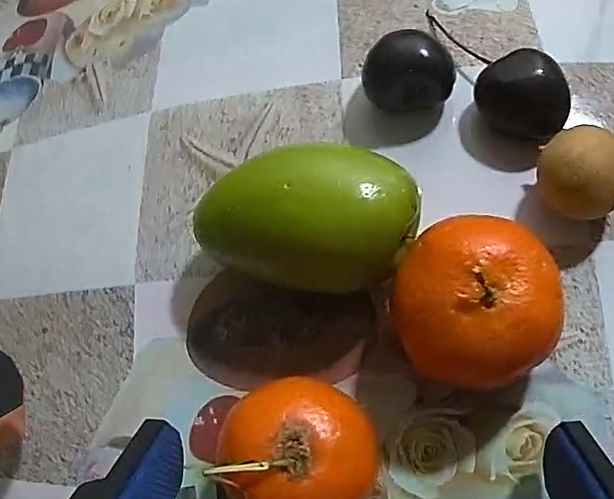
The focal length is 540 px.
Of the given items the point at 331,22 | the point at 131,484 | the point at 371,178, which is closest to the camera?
the point at 131,484

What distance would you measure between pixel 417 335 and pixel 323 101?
87 mm

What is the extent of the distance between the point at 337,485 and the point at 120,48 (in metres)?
0.18

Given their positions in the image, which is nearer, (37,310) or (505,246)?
(505,246)

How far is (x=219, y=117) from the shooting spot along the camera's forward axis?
173 millimetres

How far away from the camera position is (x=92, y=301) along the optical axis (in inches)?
6.38

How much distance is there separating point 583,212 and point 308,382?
0.08 m

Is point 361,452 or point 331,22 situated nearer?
point 361,452

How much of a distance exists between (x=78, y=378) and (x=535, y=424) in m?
0.13

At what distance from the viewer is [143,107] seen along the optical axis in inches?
7.17

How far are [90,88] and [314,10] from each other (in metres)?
0.09

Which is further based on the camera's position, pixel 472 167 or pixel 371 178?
pixel 472 167

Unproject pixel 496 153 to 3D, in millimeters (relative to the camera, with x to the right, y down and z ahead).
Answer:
(55, -28, 149)

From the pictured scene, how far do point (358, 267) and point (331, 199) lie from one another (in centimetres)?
1.7

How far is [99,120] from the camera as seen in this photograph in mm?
185

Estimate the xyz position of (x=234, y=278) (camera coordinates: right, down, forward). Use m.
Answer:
(-0.021, 0.008, 0.154)

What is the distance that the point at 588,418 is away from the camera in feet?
0.40

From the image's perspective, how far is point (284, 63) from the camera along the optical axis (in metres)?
0.17

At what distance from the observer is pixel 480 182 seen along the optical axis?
0.15 m

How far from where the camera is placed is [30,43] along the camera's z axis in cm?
21.2

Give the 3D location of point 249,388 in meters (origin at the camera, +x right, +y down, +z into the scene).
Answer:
(-0.016, 0.037, 0.142)

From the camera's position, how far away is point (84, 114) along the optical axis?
189mm

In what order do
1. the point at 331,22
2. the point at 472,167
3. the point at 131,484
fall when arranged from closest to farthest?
the point at 131,484 < the point at 472,167 < the point at 331,22
